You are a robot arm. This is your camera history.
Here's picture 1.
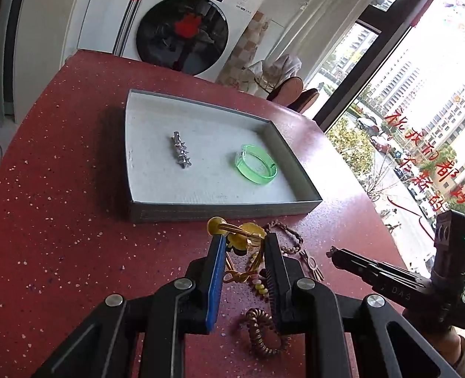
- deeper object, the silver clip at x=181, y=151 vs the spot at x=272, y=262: silver clip at x=181, y=151
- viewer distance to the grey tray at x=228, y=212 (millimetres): 264
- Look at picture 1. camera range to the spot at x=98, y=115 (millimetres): 288
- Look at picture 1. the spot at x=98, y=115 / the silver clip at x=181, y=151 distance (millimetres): 144
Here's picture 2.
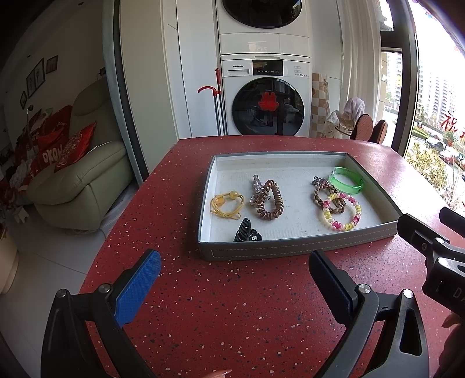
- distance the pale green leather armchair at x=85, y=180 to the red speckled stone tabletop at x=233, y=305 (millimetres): 896
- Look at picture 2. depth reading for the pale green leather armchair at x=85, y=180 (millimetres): 644
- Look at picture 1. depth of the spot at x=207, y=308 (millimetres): 68
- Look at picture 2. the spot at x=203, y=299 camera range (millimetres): 165
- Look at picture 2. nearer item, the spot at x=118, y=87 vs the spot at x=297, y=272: spot at x=297, y=272
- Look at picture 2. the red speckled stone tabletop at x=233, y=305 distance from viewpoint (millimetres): 158
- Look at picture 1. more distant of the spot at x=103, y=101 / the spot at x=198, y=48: spot at x=198, y=48
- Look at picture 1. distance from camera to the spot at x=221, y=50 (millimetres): 1119
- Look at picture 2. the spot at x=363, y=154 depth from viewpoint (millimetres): 402
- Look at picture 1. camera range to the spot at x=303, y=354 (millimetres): 199
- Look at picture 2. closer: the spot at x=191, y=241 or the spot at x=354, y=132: spot at x=191, y=241
